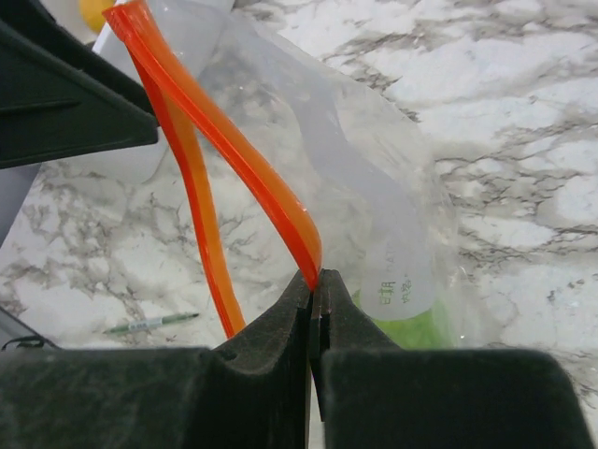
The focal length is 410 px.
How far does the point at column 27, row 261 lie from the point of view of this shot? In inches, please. 23.7 in
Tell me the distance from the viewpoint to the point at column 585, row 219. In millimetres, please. 305 mm
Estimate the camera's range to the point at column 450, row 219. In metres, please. 0.354 m
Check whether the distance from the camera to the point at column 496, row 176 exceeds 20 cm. yep
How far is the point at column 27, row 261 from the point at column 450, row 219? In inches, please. 22.7 in
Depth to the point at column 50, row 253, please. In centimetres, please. 58.5 cm
